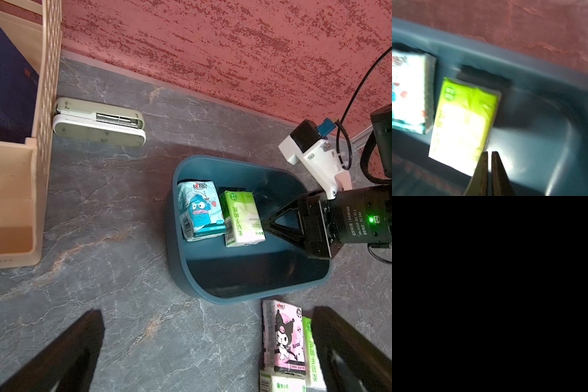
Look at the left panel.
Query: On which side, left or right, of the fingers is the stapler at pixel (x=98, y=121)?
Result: left
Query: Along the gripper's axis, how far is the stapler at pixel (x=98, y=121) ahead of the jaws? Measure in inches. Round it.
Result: 8 inches
